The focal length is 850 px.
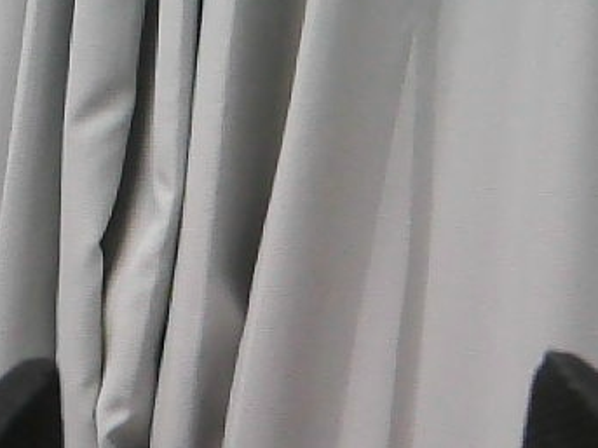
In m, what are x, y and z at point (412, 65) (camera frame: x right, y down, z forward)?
(0.082, -0.115, 0.614)

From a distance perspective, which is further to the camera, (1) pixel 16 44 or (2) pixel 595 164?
(1) pixel 16 44

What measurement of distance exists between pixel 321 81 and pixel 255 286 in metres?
0.15

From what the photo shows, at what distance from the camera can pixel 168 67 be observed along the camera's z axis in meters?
0.59

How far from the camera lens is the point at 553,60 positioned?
21.78 inches

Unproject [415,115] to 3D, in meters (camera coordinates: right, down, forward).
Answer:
(0.085, -0.079, 0.616)

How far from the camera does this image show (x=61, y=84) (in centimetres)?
61.4

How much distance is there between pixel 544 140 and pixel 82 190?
12.45 inches

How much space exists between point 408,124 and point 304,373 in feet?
0.63

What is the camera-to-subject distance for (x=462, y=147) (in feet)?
2.00

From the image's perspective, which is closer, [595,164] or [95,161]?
[595,164]

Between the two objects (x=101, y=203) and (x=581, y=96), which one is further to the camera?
(x=101, y=203)

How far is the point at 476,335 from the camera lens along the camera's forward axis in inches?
23.52

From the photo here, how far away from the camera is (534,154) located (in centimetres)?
56.4

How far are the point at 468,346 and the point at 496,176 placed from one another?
0.392ft

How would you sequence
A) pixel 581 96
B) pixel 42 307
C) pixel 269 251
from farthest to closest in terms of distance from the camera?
pixel 42 307, pixel 269 251, pixel 581 96

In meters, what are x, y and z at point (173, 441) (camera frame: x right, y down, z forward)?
(-0.085, 0.148, 0.591)

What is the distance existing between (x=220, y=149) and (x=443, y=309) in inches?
7.68

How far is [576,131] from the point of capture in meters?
0.54

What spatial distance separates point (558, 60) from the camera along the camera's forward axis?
549 mm

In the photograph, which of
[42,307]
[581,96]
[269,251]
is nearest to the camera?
[581,96]

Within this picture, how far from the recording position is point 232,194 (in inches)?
23.25

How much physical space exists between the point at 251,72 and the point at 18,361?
0.875 feet
